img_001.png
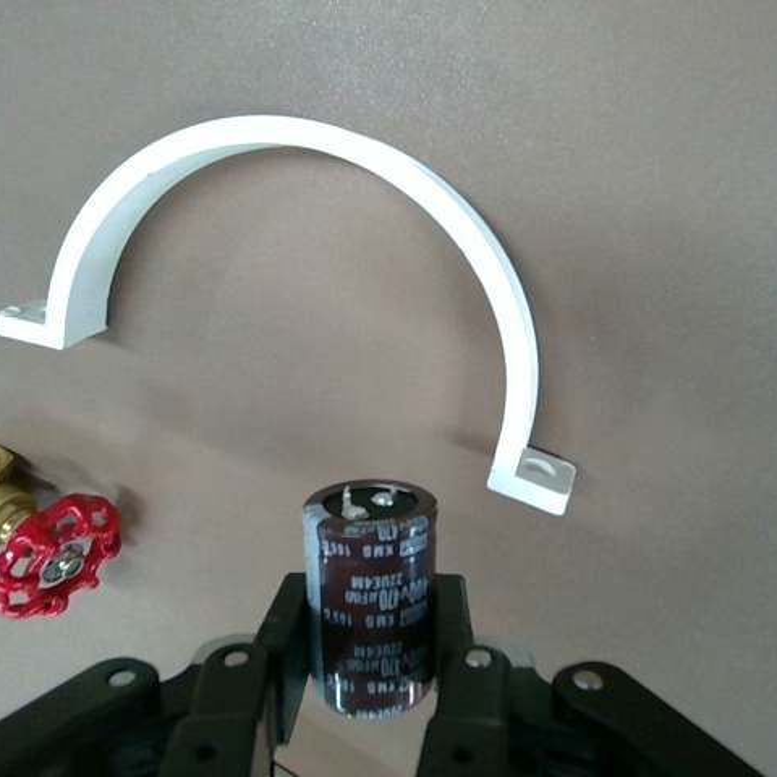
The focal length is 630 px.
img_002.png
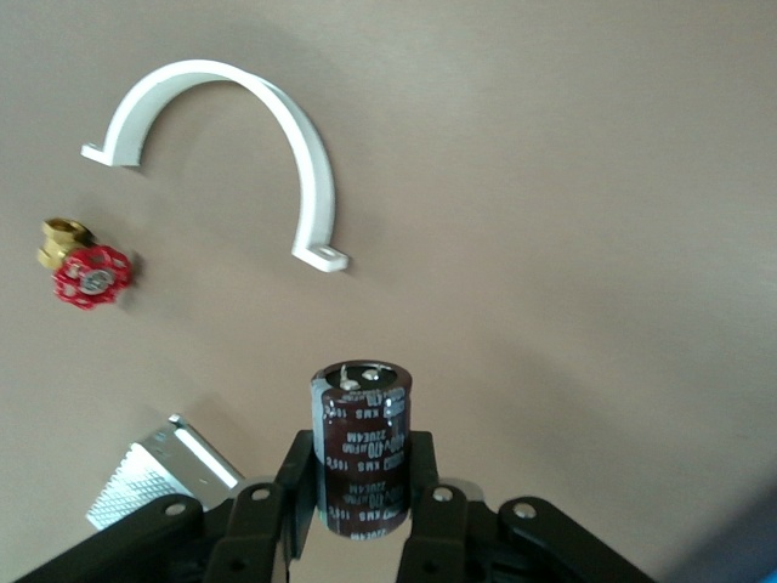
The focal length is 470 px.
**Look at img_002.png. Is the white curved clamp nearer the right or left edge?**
left

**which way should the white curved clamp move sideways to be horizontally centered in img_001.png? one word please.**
left

